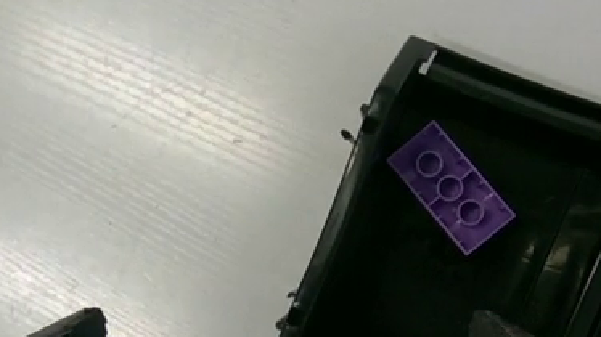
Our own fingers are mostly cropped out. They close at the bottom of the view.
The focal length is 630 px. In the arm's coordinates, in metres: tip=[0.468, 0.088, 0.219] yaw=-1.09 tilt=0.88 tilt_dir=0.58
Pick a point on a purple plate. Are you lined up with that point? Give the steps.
Purple plate: at (453, 186)
Going straight down, the gripper lands at: (335, 286)
Error right in the image ≈ 0.055 m
Error up in the image ≈ 0.048 m
Image right, in the arm's axes = (cos(yaw), sin(yaw)) = (cos(-1.09), sin(-1.09)) = (0.462, -0.887)
Image up, in the arm's axes = (-sin(yaw), cos(yaw)) = (0.887, 0.462)
Move = error right × image right + error up × image up = 0.055 × (0.462, -0.887) + 0.048 × (0.887, 0.462) = (0.068, -0.027) m
Goal = tip + move = (0.468, 0.088) + (0.068, -0.027) = (0.536, 0.061) m
Distance to move = √(0.068² + (-0.027)²) = 0.073 m
Lined up (within 0.02 m)? 0.073 ≥ 0.02, so no
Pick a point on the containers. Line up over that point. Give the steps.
Containers: at (399, 315)
Going straight down, the gripper lands at: (335, 286)
Error right in the image ≈ 0.028 m
Error up in the image ≈ -0.020 m
Image right, in the arm's axes = (cos(yaw), sin(yaw)) = (cos(-1.09), sin(-1.09)) = (0.462, -0.887)
Image up, in the arm's axes = (-sin(yaw), cos(yaw)) = (0.887, 0.462)
Move = error right × image right + error up × image up = 0.028 × (0.462, -0.887) + (-0.020) × (0.887, 0.462) = (-0.005, -0.034) m
Goal = tip + move = (0.468, 0.088) + (-0.005, -0.034) = (0.463, 0.054) m
Distance to move = √((-0.005)² + (-0.034)²) = 0.034 m
Lined up to begin with (within 0.02 m)? 0.034 ≥ 0.02, so no
